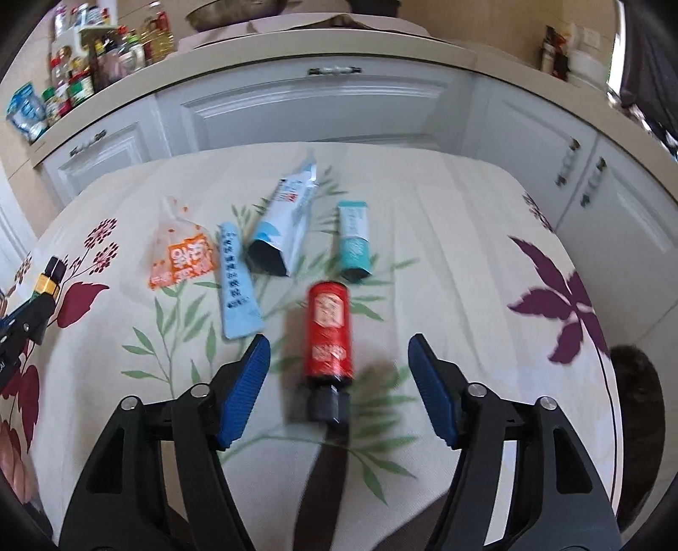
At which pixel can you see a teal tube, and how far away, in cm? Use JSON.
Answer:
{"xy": [355, 237], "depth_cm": 17.5}

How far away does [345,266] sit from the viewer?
15.7 cm

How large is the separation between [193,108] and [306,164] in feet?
1.40

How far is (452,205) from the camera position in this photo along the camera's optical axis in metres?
0.22

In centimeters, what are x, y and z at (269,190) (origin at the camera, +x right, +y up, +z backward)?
(-6.7, 7.9, -23.5)

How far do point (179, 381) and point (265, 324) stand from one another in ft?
0.20

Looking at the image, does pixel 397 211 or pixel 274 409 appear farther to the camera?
pixel 397 211

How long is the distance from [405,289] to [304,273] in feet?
0.21

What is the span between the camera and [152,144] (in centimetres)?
42.1

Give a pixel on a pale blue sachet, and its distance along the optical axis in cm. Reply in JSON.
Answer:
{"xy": [237, 288], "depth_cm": 14.7}

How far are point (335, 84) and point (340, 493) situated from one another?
648mm

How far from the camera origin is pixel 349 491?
86mm

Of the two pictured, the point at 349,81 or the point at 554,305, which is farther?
the point at 349,81

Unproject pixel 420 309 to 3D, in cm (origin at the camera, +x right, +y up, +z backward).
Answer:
(4.8, -2.1, -14.9)

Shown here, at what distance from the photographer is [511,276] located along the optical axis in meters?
0.17

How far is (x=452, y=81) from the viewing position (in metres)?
0.51

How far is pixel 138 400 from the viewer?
0.06 meters

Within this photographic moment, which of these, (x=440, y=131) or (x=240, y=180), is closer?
(x=240, y=180)

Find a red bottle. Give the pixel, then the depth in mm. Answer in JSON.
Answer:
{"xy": [329, 326], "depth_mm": 120}

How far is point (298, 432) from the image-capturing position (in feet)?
0.34
